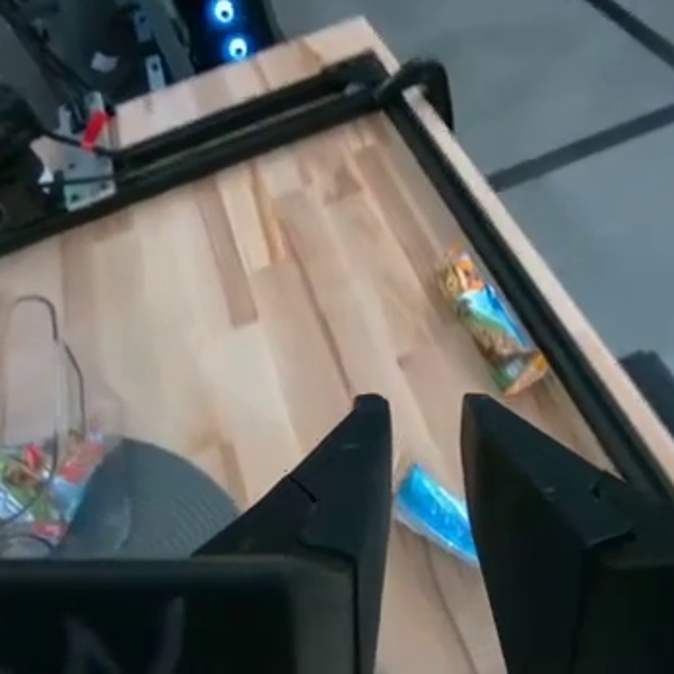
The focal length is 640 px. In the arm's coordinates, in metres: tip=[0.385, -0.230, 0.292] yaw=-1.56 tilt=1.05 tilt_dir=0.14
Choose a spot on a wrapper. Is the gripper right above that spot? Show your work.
Wrapper: at (504, 342)
Going straight down, the gripper lands: below the picture
Error right in the picture ≈ 0.019 m
Error up in the picture ≈ 0.206 m
Picture right, in the arm's axes = (cos(yaw), sin(yaw)) = (cos(-1.56), sin(-1.56)) = (0.011, -1.000)
Picture up, in the arm's axes = (-sin(yaw), cos(yaw)) = (1.000, 0.011)
Move = error right * picture right + error up * picture up = 0.019 * (0.011, -1.000) + 0.206 * (1.000, 0.011) = (0.206, -0.017) m
Target = tip + move = (0.385, -0.230) + (0.206, -0.017) = (0.591, -0.247) m
Distance to move = sqrt(0.206^2 + (-0.017)^2) = 0.207 m
Lined up (within 0.02 m)? 0.207 >= 0.02, so no
